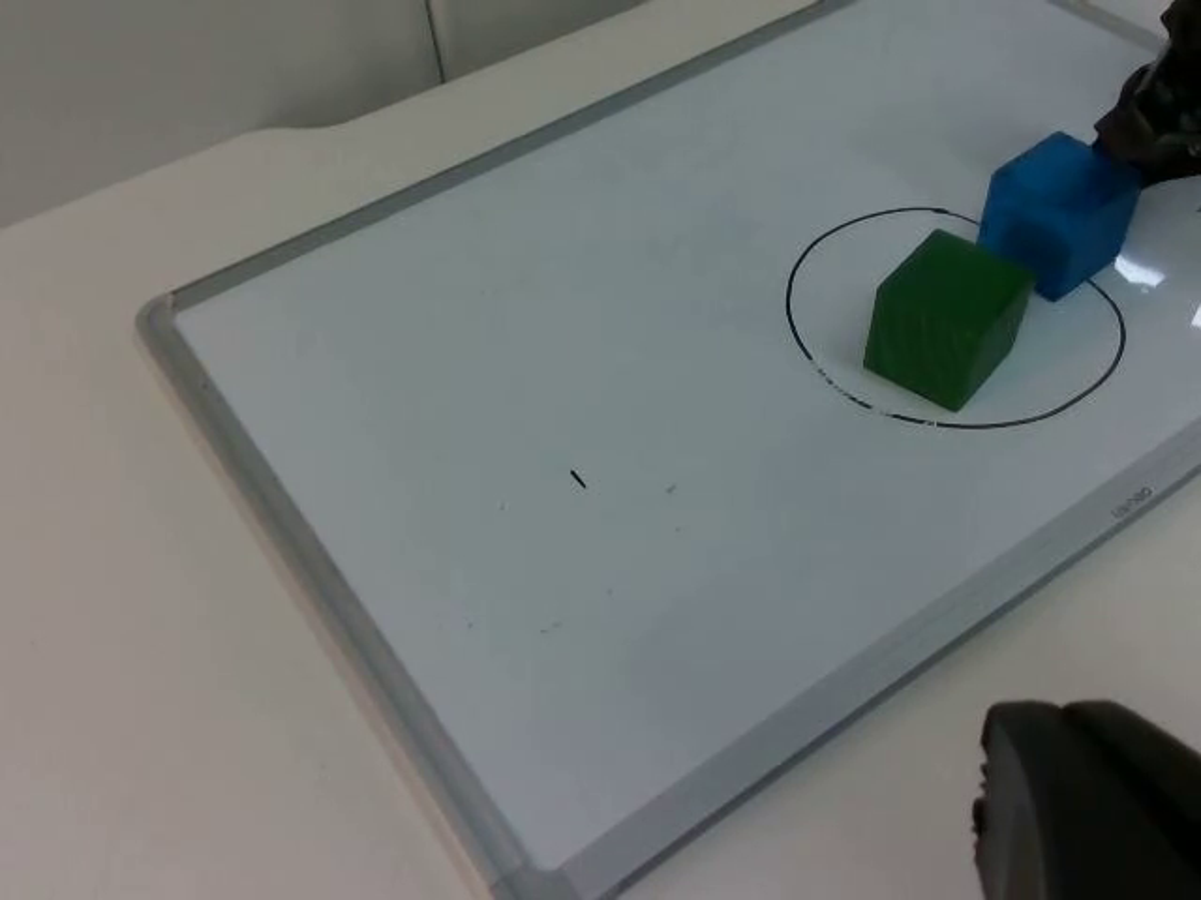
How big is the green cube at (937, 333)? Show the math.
Real size ≈ 6.7 cm
Edge pixels: (910, 388), (980, 247)
Size in pixels = √((980 − 910)² + (388 − 247)²) = 157 px
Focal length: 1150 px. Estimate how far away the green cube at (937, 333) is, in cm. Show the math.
Depth = focal length × real size ÷ size in pixels = 1150 × 6.7 ÷ 157 = 49.1 cm
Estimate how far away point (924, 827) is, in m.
0.394
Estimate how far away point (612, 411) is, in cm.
52.9
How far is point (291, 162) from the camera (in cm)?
68.5
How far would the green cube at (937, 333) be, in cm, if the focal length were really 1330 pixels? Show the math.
Depth = focal length × real size ÷ size in pixels = 1330 × 6.7 ÷ 157 = 56.8 cm
